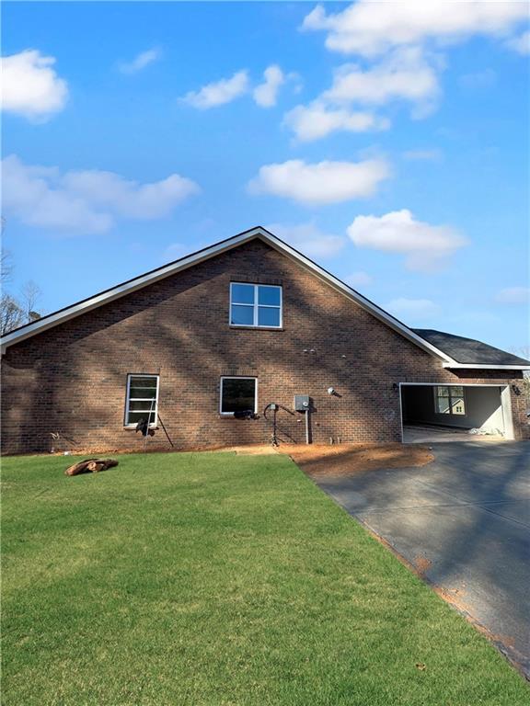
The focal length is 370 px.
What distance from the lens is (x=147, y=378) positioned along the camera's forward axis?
12.6 m

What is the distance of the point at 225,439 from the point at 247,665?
10276 mm

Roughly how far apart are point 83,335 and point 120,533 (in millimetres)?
8849

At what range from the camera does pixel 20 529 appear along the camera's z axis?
16.8 feet

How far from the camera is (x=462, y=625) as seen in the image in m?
3.08

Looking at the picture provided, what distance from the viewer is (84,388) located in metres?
12.0

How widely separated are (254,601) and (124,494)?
4.26m

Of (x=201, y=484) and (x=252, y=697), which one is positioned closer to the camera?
(x=252, y=697)

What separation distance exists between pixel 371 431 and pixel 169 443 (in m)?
7.34

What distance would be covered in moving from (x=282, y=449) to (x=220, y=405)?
8.60 feet

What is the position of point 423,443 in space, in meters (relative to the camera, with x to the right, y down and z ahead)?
(5.93, 3.39, 13.84)

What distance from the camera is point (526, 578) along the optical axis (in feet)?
13.0

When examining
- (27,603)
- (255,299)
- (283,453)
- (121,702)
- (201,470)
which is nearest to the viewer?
(121,702)

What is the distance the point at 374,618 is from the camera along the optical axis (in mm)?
3150

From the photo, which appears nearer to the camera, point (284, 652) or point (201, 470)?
point (284, 652)

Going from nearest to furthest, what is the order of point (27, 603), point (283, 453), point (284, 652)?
point (284, 652), point (27, 603), point (283, 453)

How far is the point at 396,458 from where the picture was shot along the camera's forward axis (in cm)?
1051

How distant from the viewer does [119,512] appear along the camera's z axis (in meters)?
5.80

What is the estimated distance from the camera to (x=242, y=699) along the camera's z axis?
228cm

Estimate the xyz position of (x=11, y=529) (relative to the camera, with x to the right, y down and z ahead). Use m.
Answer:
(-3.49, 2.44, 5.10)

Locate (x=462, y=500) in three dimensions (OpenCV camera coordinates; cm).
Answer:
(356, 266, 667)

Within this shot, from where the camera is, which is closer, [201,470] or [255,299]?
[201,470]

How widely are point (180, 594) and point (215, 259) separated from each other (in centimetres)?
1171
